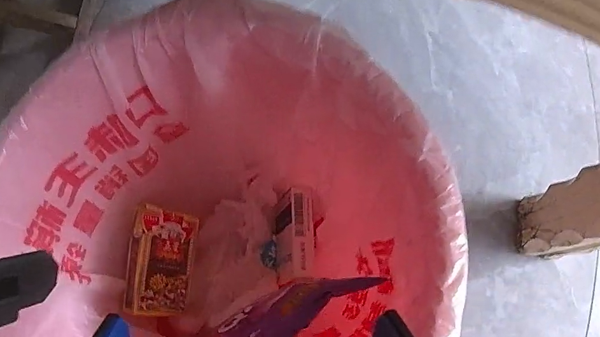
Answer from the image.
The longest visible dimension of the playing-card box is 9.1 centimetres.
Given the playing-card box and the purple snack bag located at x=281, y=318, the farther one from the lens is the playing-card box.
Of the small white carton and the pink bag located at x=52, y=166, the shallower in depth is the pink bag.
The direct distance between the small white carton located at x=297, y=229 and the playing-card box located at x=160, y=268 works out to 12.4 centimetres.
